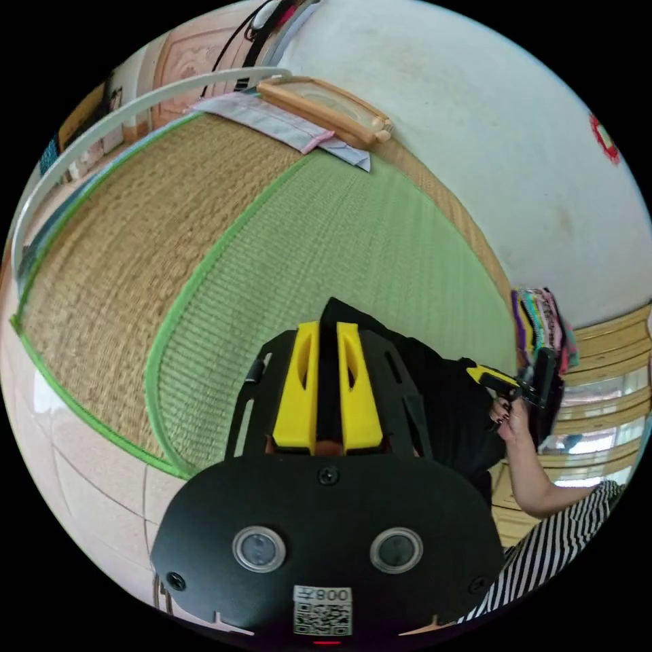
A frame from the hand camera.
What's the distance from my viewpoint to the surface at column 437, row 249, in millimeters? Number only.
493
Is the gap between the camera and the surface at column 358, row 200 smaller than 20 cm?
no
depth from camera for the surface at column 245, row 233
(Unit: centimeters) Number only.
25
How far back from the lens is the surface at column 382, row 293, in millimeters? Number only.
347
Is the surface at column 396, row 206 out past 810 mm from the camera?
no
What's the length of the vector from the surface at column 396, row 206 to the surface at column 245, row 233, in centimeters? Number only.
42
